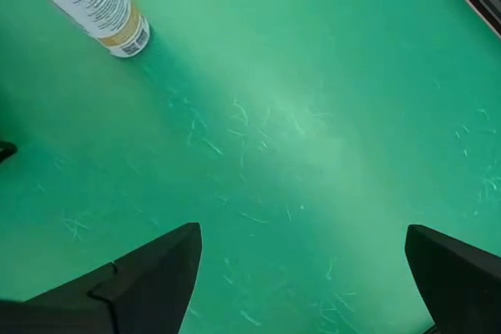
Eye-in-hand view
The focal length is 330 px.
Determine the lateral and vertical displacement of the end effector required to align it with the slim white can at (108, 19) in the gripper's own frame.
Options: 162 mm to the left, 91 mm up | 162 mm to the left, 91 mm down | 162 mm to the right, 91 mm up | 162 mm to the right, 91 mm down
162 mm to the left, 91 mm up
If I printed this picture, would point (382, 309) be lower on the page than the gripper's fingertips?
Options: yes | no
yes
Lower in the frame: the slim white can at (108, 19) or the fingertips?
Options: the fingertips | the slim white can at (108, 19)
the fingertips
